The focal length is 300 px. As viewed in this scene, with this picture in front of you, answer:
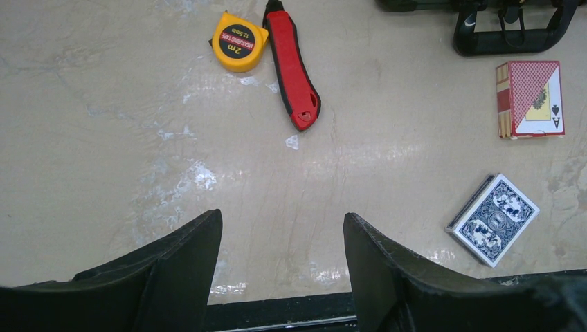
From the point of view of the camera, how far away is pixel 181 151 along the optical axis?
34.3 cm

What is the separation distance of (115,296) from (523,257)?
1.458 feet

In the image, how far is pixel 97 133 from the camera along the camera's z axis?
33.9 centimetres

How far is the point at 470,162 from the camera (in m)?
0.36

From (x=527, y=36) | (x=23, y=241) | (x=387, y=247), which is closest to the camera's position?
(x=387, y=247)

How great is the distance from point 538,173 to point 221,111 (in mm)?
396

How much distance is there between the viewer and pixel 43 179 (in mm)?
333

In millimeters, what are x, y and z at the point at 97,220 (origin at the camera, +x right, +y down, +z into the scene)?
(-225, 61, 334)

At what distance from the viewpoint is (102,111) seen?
0.34m

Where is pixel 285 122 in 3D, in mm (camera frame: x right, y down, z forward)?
(-14, -53, 352)

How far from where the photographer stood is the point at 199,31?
0.35 metres

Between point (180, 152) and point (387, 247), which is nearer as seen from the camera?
point (387, 247)

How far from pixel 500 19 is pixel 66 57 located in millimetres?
509

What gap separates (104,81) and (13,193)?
0.16 meters

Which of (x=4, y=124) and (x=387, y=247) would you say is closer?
(x=387, y=247)

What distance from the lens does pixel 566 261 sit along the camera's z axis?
36.5cm

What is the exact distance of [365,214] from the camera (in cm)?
35.3

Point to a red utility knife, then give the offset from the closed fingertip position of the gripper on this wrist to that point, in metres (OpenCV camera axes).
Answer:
(292,66), offset (0.002, -0.138, 0.187)

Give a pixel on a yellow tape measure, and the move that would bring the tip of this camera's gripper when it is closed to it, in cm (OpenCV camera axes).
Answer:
[237,41], offset (-5.9, -16.4, 18.4)
